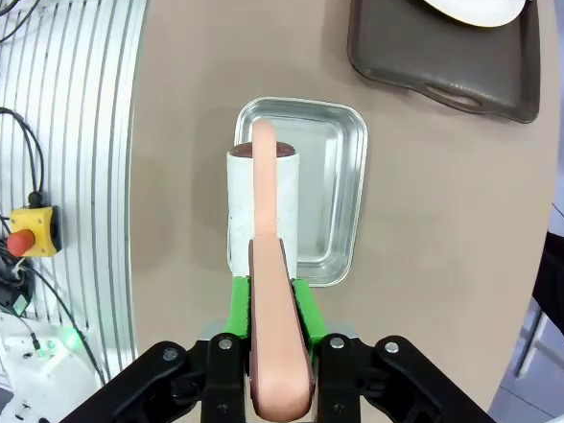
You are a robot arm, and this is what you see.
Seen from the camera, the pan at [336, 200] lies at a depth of 37 cm.
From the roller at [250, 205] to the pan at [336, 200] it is 20 cm.
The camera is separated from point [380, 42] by 36 cm.
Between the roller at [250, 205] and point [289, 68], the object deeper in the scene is point [289, 68].
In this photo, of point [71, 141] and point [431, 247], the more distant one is point [71, 141].
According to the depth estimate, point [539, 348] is 141 cm from the camera.
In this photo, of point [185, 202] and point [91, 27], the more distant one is point [91, 27].
